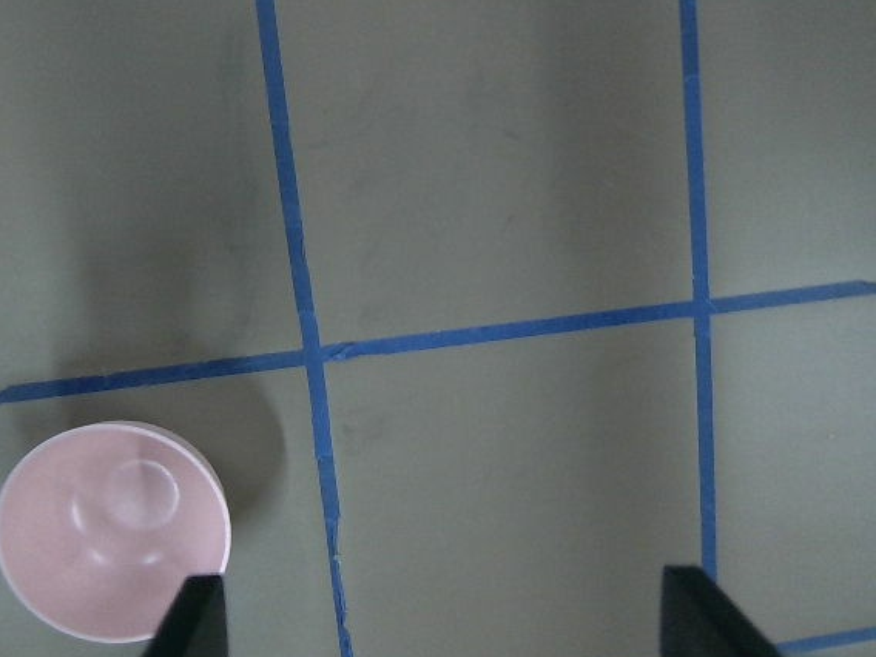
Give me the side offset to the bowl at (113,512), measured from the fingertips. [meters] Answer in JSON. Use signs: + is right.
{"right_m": -0.18}
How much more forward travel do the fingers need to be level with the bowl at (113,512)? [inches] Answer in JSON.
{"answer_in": 10}
